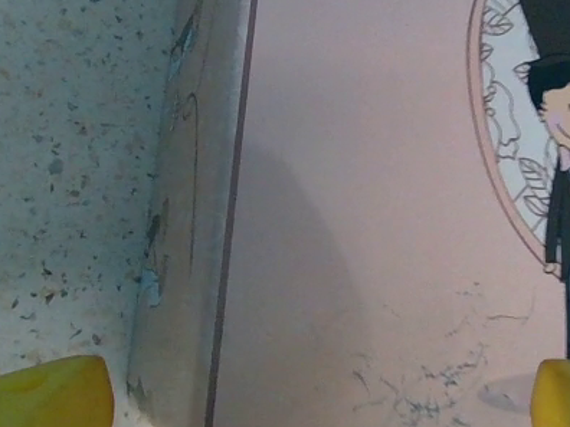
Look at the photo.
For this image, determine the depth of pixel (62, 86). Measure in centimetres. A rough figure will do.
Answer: ~18 centimetres
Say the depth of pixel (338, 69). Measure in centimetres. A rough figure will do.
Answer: ~12 centimetres
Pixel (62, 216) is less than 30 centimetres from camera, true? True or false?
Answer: true
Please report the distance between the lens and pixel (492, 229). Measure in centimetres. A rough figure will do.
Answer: ~14 centimetres
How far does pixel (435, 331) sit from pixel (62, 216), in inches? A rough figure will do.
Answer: ~5 inches
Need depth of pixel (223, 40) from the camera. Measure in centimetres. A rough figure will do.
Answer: ~12 centimetres
